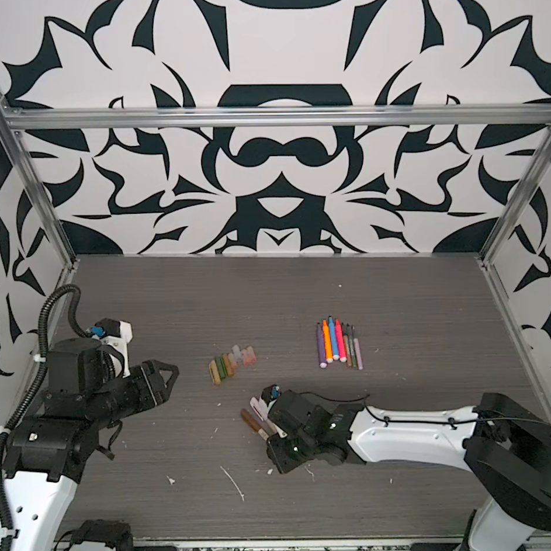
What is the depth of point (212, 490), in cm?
84.5
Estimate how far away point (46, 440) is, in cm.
48.2
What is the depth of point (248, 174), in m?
1.087
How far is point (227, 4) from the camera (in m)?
0.800
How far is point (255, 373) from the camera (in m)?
1.004
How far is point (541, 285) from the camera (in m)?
1.049
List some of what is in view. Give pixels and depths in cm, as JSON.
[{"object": "orange highlighter pen", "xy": [327, 353], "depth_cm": 102.1}, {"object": "green pen", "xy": [351, 332], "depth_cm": 105.9}, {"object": "pink highlighter pen", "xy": [342, 356], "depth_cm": 101.8}, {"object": "blue highlighter pen", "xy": [335, 356], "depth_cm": 101.9}]
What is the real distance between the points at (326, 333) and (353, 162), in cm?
41.8
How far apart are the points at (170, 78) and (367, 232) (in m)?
0.633
